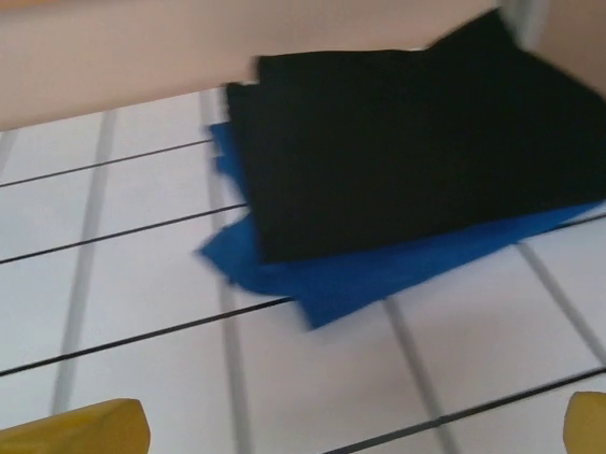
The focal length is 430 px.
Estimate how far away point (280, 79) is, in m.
0.375
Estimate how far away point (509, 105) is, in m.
0.325
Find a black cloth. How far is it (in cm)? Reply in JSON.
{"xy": [371, 150], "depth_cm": 31.1}
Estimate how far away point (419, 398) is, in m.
0.227
